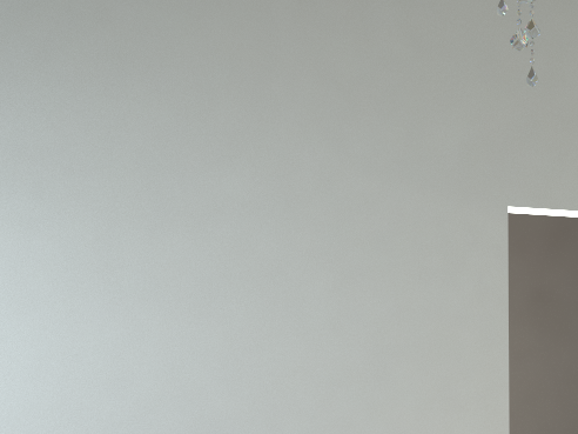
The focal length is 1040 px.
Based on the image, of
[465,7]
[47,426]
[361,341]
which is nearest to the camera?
[47,426]

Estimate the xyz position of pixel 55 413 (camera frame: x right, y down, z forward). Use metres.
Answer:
(-0.72, 0.61, 3.27)

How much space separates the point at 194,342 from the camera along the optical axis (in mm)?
3384

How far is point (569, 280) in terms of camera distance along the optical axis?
17.8 feet

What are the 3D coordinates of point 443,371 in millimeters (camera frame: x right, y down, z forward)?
(528, 526, 3527)

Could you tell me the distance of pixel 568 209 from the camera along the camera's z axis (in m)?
3.71

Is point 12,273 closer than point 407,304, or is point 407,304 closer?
point 12,273

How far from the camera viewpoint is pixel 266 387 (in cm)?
341

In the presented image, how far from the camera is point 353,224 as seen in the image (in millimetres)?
3550

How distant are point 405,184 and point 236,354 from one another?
0.83m

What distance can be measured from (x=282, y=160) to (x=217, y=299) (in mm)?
518

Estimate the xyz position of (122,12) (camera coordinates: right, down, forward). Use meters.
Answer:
(-0.55, -0.68, 3.51)

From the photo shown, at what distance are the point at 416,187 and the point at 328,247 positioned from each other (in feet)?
1.26

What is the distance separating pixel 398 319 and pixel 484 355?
333 millimetres

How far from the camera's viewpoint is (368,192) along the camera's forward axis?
11.7 ft

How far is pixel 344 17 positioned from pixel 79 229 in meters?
1.17

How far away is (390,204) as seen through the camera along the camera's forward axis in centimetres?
359

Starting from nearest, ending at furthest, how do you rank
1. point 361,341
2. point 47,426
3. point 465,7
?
point 47,426
point 361,341
point 465,7

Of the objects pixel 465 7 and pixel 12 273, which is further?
pixel 465 7

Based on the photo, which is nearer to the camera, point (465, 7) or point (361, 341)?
point (361, 341)

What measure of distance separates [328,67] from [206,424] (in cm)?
127

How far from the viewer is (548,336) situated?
211 inches

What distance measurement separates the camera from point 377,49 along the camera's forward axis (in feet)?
12.0
